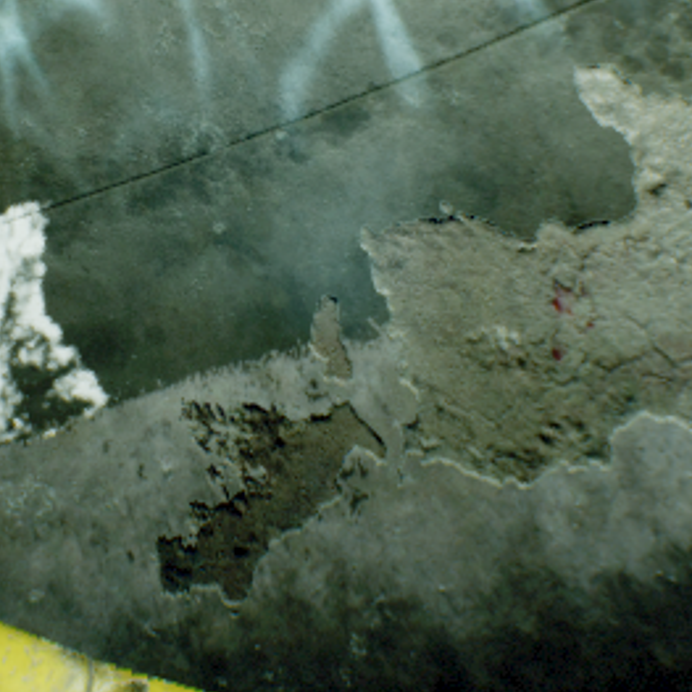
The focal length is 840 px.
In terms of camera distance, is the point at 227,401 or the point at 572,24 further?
the point at 227,401

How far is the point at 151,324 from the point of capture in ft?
12.1

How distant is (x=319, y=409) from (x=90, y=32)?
1.84 metres

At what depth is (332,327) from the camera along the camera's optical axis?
3.62 meters

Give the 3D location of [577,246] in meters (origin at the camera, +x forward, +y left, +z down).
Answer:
(3.24, -0.83, -0.39)

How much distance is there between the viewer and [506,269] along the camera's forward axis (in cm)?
337

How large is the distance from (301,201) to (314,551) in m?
1.47

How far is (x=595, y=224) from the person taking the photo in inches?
125

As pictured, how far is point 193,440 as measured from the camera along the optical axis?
3.77 m

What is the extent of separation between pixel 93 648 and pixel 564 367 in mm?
2315

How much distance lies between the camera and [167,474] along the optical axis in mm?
3794

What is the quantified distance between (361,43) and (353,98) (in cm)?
23

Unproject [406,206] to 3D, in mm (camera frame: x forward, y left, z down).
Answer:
(3409, -234, -568)

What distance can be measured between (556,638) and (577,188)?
1733mm

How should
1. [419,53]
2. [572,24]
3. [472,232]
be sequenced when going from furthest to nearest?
[472,232] > [419,53] > [572,24]

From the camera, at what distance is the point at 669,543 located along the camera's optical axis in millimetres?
3454

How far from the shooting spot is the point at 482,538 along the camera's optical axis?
3697mm

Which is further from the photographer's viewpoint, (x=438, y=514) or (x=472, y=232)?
(x=438, y=514)

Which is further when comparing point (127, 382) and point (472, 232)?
point (127, 382)

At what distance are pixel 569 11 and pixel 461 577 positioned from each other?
224cm

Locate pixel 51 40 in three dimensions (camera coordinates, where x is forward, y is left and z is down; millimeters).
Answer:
(3145, 1197, -1232)

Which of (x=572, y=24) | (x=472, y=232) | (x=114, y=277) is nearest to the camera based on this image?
(x=572, y=24)

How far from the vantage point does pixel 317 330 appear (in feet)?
11.9
